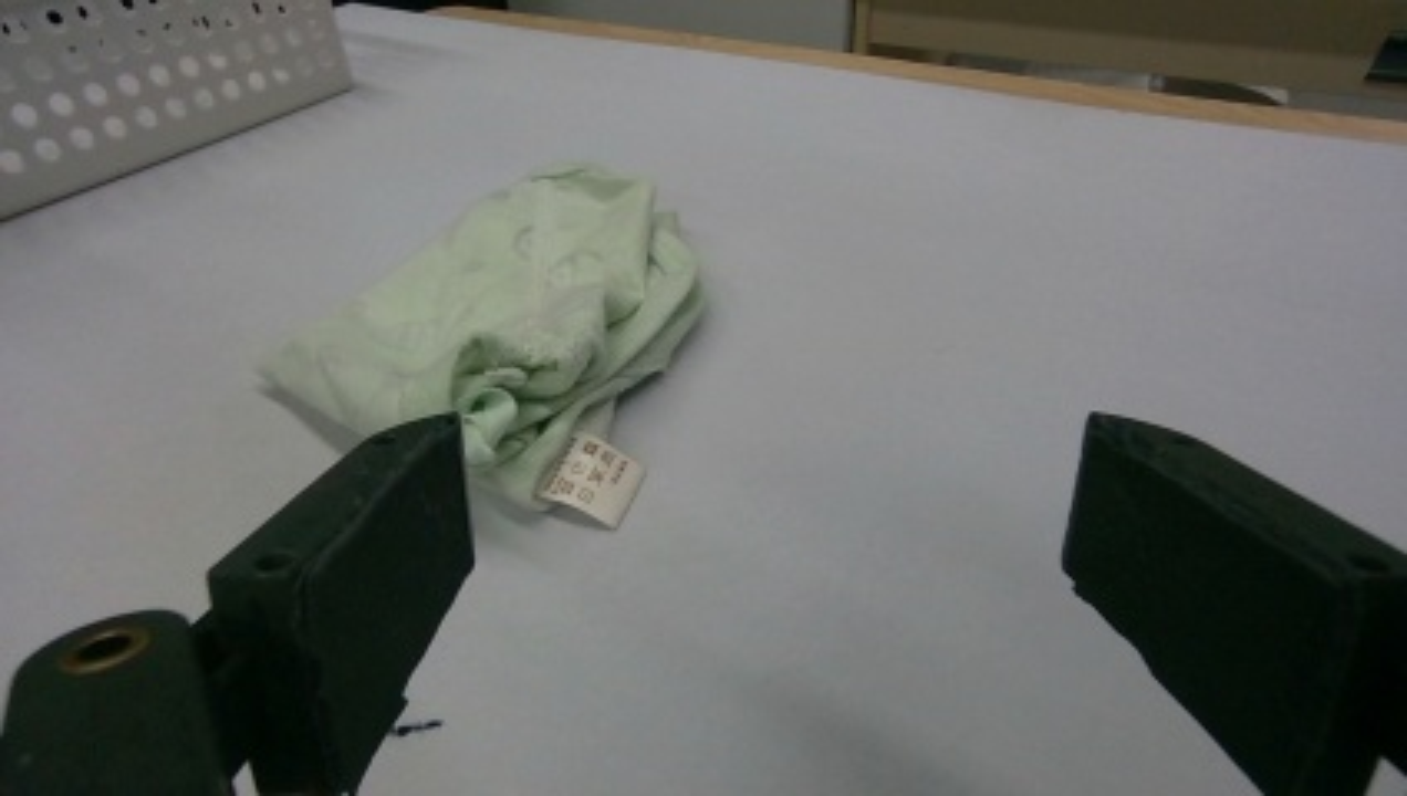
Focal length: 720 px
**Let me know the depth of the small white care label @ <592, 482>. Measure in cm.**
18.3 cm

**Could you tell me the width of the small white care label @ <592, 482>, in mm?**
22 mm

